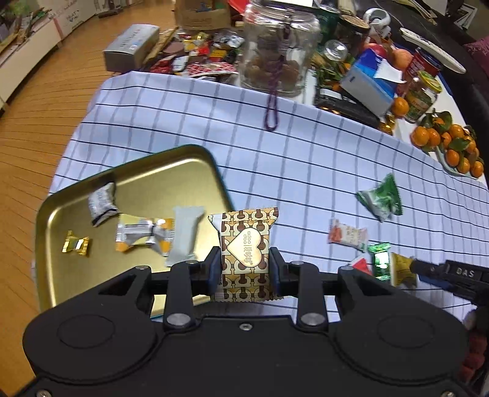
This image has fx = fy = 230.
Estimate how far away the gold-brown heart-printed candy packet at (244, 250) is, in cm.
15.2
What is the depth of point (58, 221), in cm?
27.4
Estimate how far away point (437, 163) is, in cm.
36.3
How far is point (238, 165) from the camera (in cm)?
33.4
